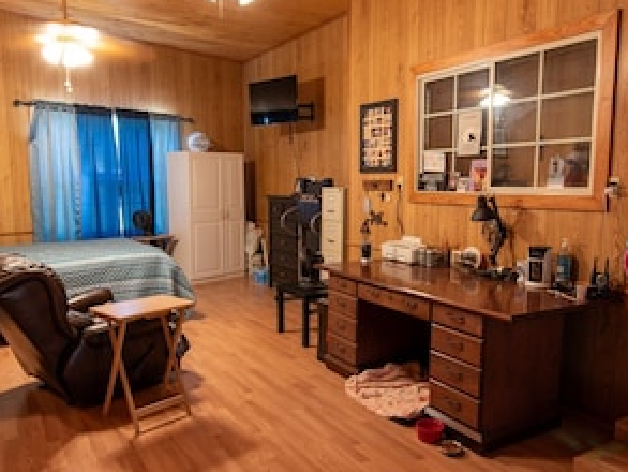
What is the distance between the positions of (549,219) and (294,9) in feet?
11.5

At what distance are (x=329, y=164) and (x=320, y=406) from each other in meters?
3.43

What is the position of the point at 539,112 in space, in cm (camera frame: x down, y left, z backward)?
(-70, -129, -297)

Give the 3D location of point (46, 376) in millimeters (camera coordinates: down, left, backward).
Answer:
(819, 1550, -3018)

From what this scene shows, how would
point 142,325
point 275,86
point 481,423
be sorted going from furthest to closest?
point 275,86
point 142,325
point 481,423

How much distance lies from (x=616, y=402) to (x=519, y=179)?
1.33m

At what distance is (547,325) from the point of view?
2646 millimetres

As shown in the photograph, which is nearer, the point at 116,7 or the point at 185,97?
the point at 116,7

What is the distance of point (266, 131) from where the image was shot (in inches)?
277

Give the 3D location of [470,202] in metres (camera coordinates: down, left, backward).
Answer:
(-0.21, -1.03, -3.39)

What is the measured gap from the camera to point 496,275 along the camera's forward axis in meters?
3.12

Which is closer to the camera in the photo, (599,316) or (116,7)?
(599,316)

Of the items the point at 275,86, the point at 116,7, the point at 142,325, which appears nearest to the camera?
the point at 142,325

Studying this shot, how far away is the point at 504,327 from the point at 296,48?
4798mm

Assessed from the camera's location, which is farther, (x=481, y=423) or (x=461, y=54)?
(x=461, y=54)

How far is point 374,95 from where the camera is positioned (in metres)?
4.15

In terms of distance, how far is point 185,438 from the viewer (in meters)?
2.71

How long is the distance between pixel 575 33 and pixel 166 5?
3820mm

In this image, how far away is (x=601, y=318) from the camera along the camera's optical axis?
2.73m

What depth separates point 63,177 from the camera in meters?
5.93

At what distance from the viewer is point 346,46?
554cm

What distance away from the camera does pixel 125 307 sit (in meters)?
2.87

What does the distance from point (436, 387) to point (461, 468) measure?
441mm
